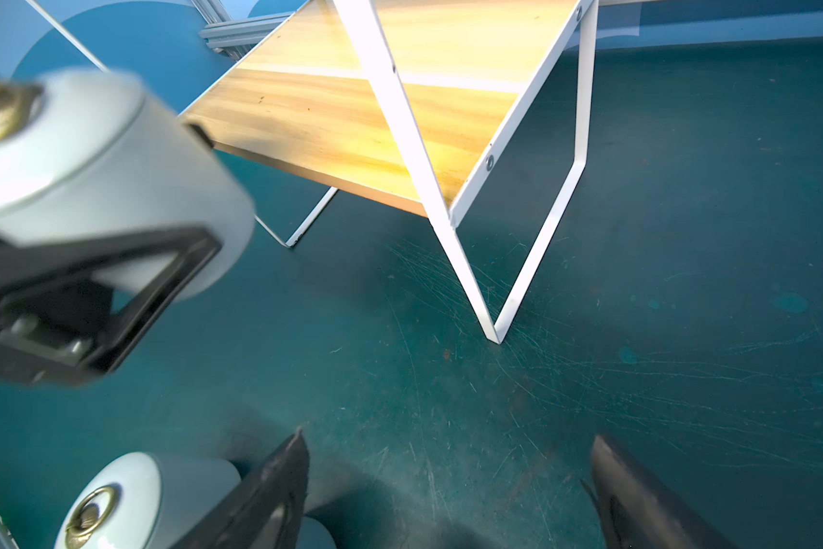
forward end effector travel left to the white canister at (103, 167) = 6.1 cm
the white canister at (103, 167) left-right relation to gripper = left
